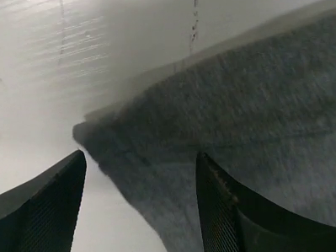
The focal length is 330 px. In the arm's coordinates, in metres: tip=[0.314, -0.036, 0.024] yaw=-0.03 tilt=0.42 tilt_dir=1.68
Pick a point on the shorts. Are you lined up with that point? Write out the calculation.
Shorts: at (286, 101)
Where the gripper would land: (141, 141)
Error right in the picture ≈ 0.064 m
Error up in the picture ≈ 0.024 m
Picture right, in the arm's axes = (cos(yaw), sin(yaw)) = (cos(-0.03), sin(-0.03)) = (1.000, -0.030)
Picture up, in the arm's axes = (-sin(yaw), cos(yaw)) = (0.030, 1.000)
Move = error right × picture right + error up × picture up = 0.064 × (1.000, -0.030) + 0.024 × (0.030, 1.000) = (0.065, 0.022) m
Target = tip + move = (0.314, -0.036) + (0.065, 0.022) = (0.379, -0.014) m
Length of the move = √(0.065² + 0.022²) = 0.069 m
Lined up (within 0.02 m)? 0.069 ≥ 0.02, so no
